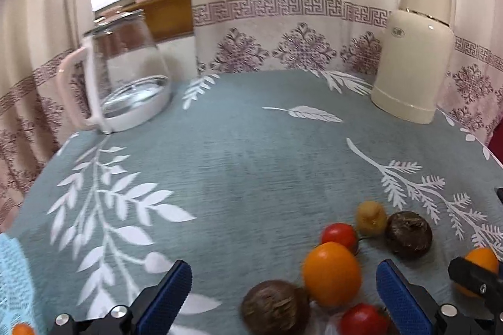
Would the horizontal pixel coordinate of the centre be larger than that of the orange at (331,273)?
no

Placing a thin print of this photo face down on a lightbox and looking down through the paper, which side would the orange at (331,273) appear on: left or right?
left

